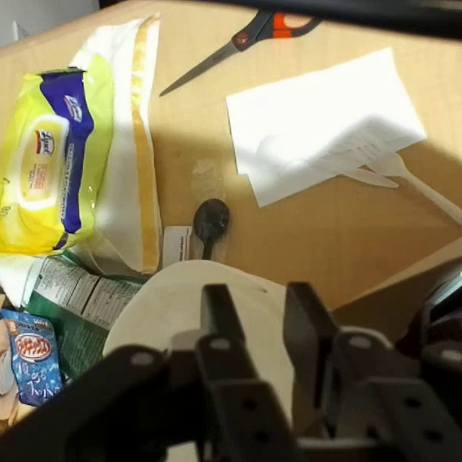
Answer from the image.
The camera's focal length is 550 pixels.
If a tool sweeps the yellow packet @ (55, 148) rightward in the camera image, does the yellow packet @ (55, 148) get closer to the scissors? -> Yes
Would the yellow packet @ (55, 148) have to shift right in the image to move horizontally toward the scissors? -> Yes
